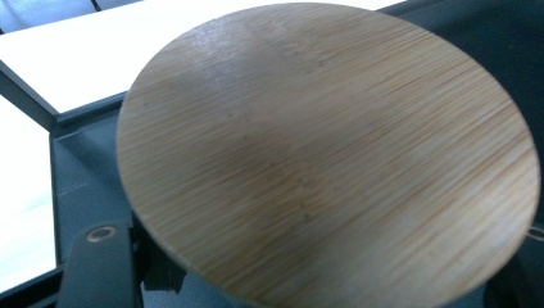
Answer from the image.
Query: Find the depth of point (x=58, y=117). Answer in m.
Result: approx. 0.169 meters
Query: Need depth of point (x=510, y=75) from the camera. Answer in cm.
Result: approx. 19.2 centimeters
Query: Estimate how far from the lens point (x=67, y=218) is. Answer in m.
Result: approx. 0.142 meters
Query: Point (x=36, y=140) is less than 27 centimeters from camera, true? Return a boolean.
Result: true
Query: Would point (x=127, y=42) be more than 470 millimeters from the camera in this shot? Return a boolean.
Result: false
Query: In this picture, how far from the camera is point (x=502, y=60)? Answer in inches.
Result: approx. 7.9 inches
